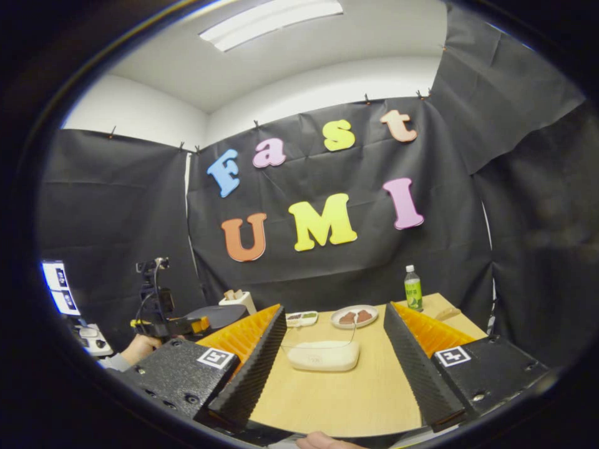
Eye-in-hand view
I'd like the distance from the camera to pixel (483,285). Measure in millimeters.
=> around 688 mm
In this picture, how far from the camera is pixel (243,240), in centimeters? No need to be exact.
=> around 117 cm
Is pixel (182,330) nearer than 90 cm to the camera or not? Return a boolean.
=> true
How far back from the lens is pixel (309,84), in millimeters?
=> around 1508 mm
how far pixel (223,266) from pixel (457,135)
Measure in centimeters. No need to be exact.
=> around 169 cm
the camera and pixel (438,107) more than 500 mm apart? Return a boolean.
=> true
